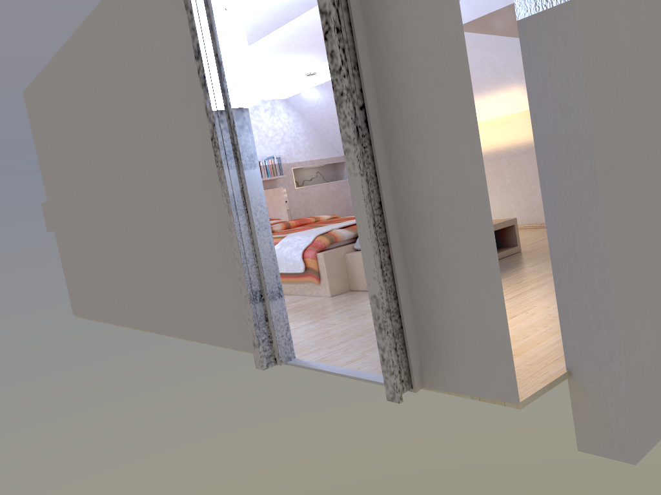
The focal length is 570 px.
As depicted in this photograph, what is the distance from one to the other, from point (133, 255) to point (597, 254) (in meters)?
3.48

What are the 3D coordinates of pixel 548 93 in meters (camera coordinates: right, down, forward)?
(0.77, -0.54, 2.02)

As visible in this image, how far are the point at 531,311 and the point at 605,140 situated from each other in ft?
4.33

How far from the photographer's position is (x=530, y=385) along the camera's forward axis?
2093 mm

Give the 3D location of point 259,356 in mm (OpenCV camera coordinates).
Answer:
(-358, 551, 2898)

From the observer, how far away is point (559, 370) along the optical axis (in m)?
2.19

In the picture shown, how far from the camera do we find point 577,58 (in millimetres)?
1923

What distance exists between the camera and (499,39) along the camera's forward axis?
220 inches

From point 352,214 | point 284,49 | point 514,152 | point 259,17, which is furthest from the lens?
point 352,214

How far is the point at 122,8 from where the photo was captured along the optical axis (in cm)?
371

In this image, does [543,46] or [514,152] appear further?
[514,152]

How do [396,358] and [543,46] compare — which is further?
[396,358]

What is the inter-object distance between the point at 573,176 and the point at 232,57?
1699 mm

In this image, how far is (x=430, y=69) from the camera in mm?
1958

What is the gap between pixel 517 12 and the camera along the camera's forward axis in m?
2.05

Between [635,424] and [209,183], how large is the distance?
7.88 feet

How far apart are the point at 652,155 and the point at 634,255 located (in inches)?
17.2

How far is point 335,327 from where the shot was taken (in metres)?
3.51

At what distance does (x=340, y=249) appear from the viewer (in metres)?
4.61

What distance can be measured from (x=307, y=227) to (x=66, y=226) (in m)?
2.41

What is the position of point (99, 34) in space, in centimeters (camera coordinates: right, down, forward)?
(-166, -153, 410)

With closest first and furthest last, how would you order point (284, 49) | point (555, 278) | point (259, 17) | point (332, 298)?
point (555, 278)
point (332, 298)
point (259, 17)
point (284, 49)
